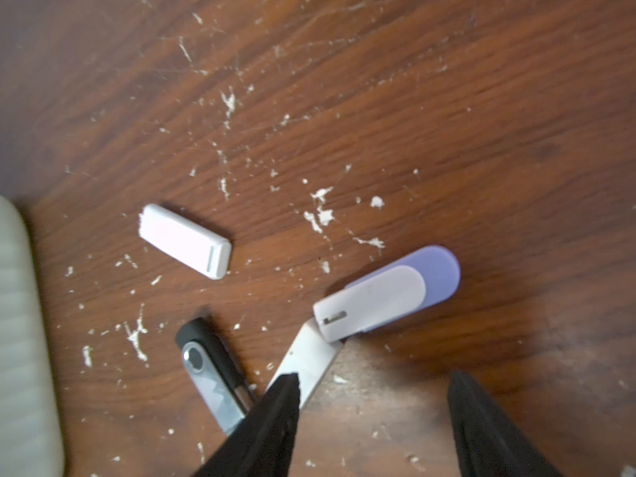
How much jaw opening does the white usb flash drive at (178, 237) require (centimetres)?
2.2 centimetres

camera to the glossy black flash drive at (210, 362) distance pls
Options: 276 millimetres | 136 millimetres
136 millimetres

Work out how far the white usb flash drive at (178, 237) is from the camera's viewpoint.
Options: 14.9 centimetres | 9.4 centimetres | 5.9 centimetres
14.9 centimetres

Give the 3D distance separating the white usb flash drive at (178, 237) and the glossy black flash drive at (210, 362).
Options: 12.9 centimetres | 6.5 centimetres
6.5 centimetres

